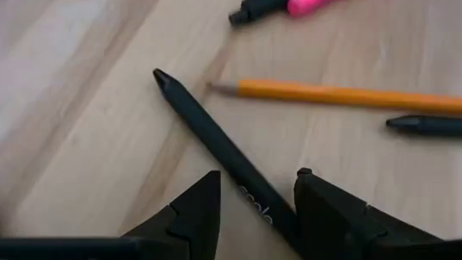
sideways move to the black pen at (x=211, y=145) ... Left 2 cm
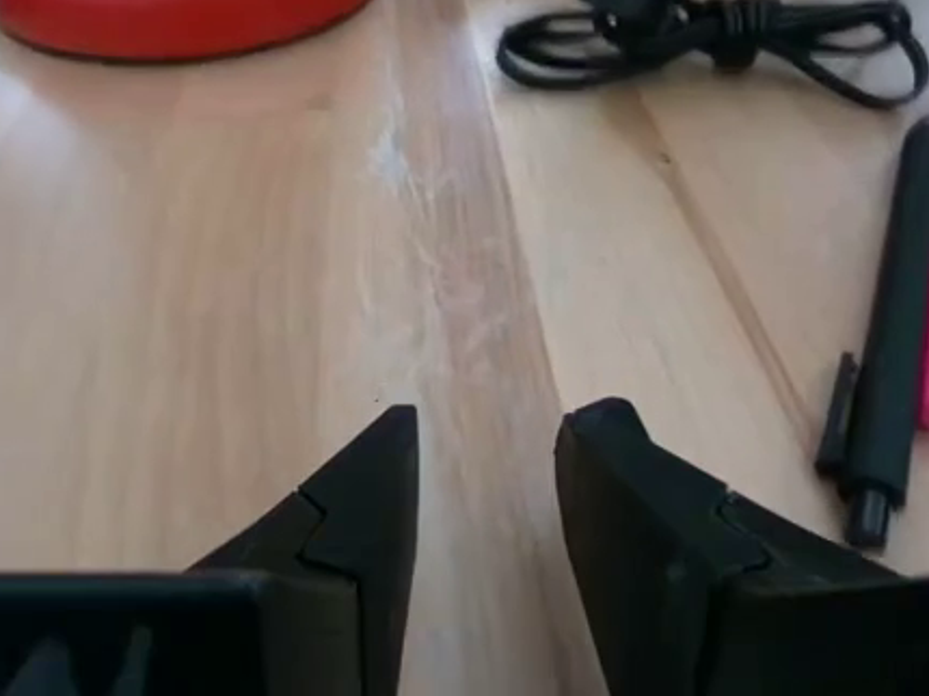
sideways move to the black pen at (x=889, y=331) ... Right 8 cm
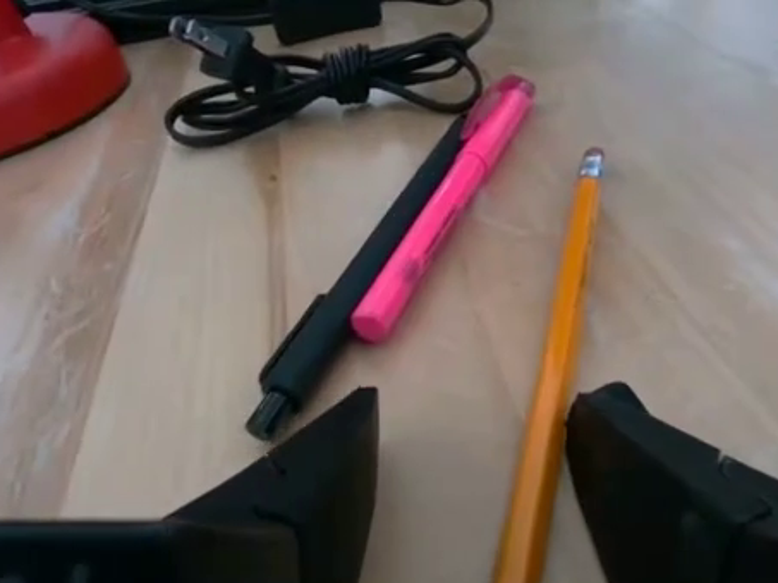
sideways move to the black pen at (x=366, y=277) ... Left 2 cm
